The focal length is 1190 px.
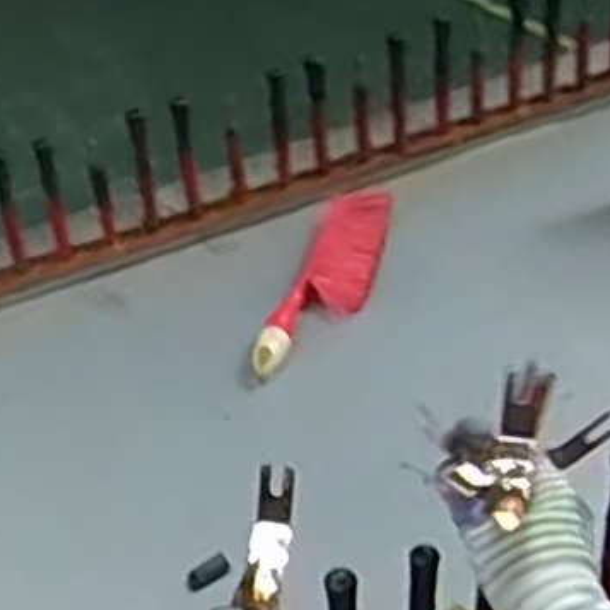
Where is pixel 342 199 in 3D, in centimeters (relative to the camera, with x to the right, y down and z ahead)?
(3.9, -11.3, 127.6)

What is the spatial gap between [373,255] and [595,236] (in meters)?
0.219

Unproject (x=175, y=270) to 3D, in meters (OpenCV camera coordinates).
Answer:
(-0.141, -0.037, 1.277)

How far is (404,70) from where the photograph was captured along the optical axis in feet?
4.484

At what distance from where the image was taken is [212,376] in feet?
3.695

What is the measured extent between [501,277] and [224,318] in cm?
28.5

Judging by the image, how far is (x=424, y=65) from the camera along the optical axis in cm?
137.3

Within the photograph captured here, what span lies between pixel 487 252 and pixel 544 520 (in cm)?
61.4

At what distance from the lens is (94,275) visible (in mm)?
1281

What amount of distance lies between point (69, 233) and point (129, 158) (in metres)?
0.104

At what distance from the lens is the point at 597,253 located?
3.969 feet

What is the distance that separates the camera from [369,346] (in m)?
1.162

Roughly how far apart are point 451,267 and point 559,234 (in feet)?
0.361

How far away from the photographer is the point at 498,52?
1.424 metres

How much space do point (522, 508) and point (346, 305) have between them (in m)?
0.541

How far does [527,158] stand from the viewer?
1.285m

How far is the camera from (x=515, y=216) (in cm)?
123.8

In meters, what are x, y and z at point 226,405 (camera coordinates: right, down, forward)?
(-0.074, 0.094, 1.098)
